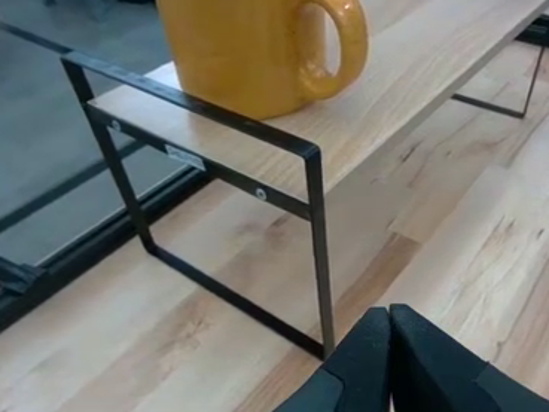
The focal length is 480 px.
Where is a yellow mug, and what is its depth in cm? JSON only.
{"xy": [244, 31], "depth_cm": 26.2}
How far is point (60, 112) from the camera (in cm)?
227.5
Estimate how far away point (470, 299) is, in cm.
39.1
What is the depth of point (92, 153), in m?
2.02
